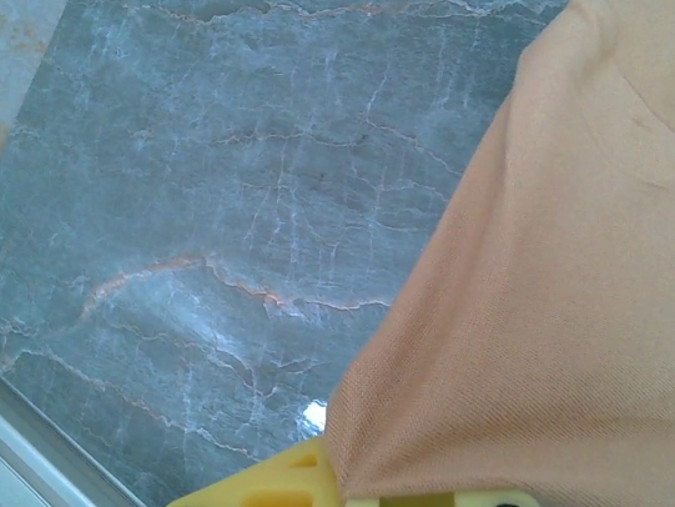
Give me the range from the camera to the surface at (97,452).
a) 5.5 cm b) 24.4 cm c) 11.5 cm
b
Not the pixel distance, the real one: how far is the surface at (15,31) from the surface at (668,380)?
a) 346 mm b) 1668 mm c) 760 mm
a
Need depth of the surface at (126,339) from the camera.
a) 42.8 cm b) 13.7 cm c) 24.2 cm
c
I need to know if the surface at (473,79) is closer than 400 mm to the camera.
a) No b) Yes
b
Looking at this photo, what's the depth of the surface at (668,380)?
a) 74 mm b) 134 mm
b
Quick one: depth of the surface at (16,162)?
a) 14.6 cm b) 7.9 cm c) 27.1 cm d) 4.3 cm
c
